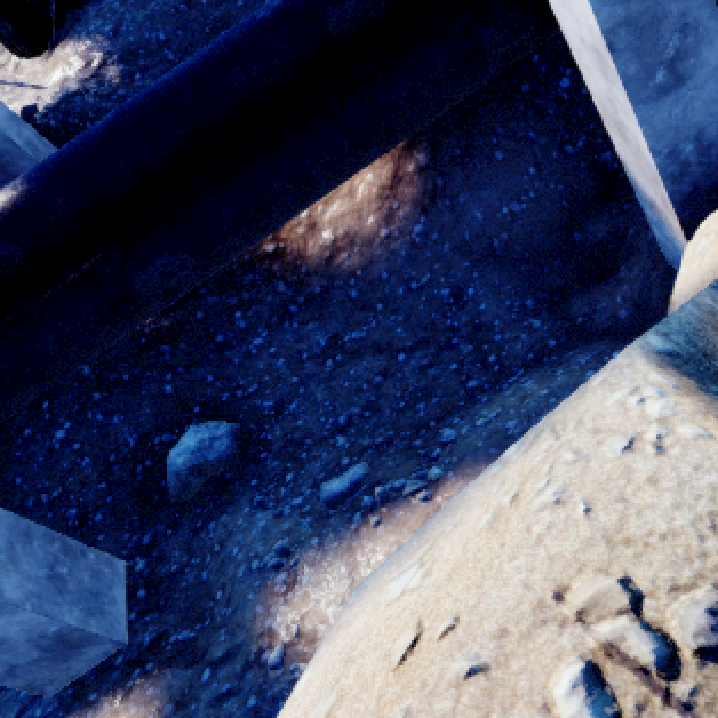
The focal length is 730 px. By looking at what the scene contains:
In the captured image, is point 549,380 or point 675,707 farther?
point 549,380

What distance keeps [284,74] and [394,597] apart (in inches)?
177

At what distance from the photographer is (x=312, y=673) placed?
1.94m

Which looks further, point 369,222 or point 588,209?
point 369,222

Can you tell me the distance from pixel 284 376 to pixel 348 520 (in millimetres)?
2073

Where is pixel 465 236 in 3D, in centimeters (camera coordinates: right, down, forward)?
(103, -117, 675)

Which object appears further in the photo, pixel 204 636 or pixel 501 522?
pixel 204 636

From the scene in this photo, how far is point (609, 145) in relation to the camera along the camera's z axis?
6119 millimetres

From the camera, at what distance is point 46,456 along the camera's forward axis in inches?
303

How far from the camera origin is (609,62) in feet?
11.0

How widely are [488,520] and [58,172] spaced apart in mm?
5024

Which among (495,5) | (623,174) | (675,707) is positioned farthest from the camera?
(623,174)

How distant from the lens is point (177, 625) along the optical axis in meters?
6.16

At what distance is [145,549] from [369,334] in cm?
259

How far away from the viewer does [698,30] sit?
129 inches

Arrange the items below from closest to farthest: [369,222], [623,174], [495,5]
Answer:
[495,5] < [623,174] < [369,222]

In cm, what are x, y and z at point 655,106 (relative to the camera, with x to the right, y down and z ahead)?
(157, -134, 353)

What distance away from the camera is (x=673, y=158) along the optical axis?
379cm

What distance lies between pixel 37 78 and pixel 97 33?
1410 mm

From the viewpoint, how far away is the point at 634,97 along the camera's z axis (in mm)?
3461

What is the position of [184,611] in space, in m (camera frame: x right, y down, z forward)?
(-1.23, 1.84, 6.24)

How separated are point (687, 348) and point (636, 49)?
6.44 ft

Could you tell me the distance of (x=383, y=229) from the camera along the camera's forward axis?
7.26 m
